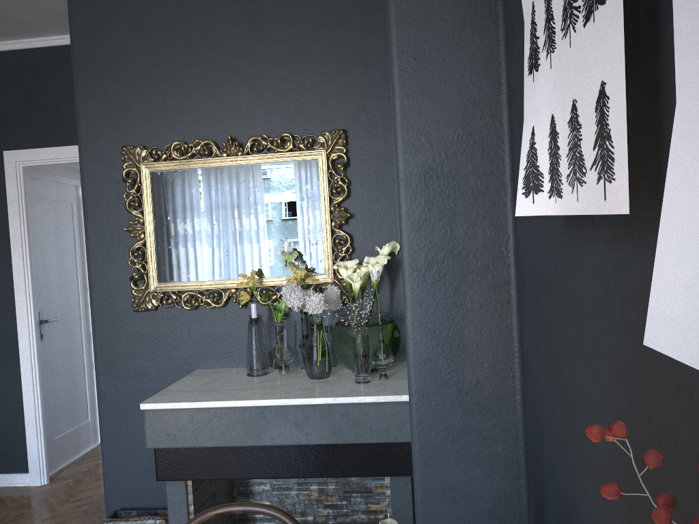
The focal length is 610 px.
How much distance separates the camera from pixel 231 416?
2.20 m

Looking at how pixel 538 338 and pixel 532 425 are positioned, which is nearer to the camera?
pixel 538 338

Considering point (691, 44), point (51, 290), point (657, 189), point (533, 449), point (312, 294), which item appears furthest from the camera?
point (51, 290)

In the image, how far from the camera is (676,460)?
0.66 meters

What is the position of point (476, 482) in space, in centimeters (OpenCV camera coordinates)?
(34, 57, 163)

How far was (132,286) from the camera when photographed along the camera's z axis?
281cm

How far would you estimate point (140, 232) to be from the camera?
280 cm

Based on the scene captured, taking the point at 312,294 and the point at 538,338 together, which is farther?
the point at 312,294

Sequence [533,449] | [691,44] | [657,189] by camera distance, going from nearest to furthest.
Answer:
1. [691,44]
2. [657,189]
3. [533,449]

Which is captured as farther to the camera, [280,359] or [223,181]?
[223,181]

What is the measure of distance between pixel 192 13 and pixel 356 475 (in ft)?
6.98

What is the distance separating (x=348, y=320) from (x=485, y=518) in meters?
1.04

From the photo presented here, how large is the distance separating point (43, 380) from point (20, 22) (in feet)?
7.82

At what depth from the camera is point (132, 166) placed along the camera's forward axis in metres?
2.79

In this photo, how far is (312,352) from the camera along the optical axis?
2445mm

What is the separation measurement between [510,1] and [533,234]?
23.0 inches

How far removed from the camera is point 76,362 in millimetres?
4744

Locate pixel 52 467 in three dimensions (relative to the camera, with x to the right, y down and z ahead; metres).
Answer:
(-2.14, 1.40, 4.35)

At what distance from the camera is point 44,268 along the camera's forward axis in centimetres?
440

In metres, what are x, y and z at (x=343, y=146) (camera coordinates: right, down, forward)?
(-0.03, -0.56, 2.70)

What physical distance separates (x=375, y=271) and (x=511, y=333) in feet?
2.56

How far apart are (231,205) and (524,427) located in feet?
5.56

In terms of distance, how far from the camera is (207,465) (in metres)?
2.24
